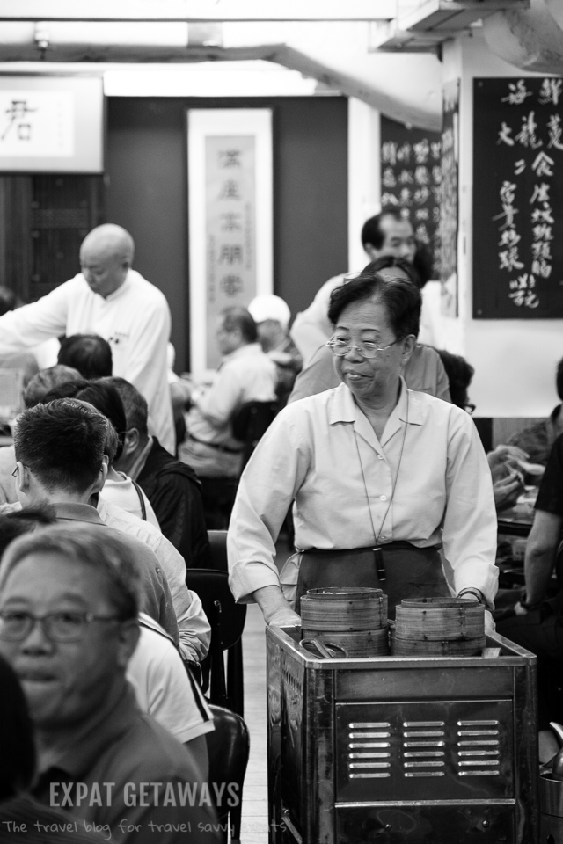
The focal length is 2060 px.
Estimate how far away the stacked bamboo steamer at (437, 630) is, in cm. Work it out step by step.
Opposite edges: (391, 629), (484, 629)
Real span ≈ 19.7 cm
Span in pixels = 484 - 391 = 93 px
Distance from the camera = focal length · real span / span in pixels = 2060 · 19.7 / 93 = 436.4 cm
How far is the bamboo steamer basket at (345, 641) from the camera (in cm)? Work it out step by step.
Opposite edges: (301, 644), (388, 643)
Real span ≈ 18.8 cm
Span in pixels = √((388 - 301)² + (644 - 643)²) = 87 px
Distance from the camera = focal length · real span / span in pixels = 2060 · 18.8 / 87 = 445.1 cm
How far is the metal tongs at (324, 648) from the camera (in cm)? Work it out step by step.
Opposite edges: (299, 641), (348, 657)
Real span ≈ 10.7 cm
Span in pixels = √((348 - 299)² + (657 - 641)²) = 52 px
Distance from the camera = focal length · real span / span in pixels = 2060 · 10.7 / 52 = 423.9 cm
